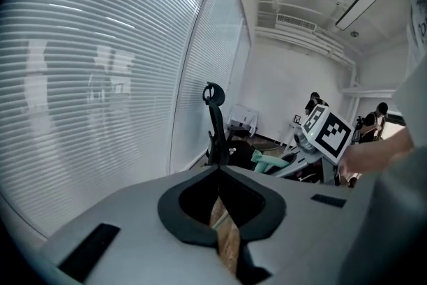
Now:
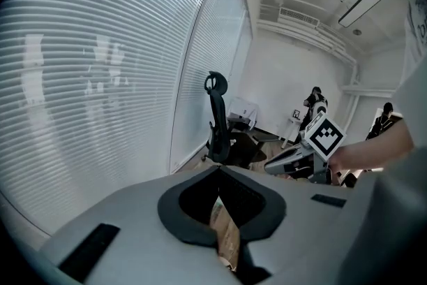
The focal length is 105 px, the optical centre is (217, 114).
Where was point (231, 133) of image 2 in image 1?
[231, 141]
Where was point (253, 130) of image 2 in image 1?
[254, 136]
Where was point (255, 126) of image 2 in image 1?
[255, 132]
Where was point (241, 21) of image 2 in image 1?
[239, 28]
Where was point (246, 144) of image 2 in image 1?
[246, 153]
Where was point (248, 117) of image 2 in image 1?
[249, 124]
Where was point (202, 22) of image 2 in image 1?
[200, 31]
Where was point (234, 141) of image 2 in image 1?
[234, 150]
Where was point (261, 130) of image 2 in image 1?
[262, 136]
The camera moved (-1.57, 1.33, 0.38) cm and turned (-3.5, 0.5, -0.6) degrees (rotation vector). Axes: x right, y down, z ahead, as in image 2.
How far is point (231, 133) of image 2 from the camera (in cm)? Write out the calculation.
Match in image 1: (231, 141)
Lens distortion: small
Without the rotation = (231, 141) rotated by (3.5, -0.5, 0.6) degrees = (230, 134)
Disparity in x = 230 - 231 = -1 px, too small to triangulate
Estimated depth ≈ 127.7 cm
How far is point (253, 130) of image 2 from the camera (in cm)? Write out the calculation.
Match in image 1: (254, 136)
Lens distortion: small
Without the rotation = (254, 136) rotated by (3.5, -0.5, 0.6) degrees = (252, 130)
Disparity in x = 252 - 253 = -1 px, too small to triangulate
Estimated depth ≈ 277.1 cm
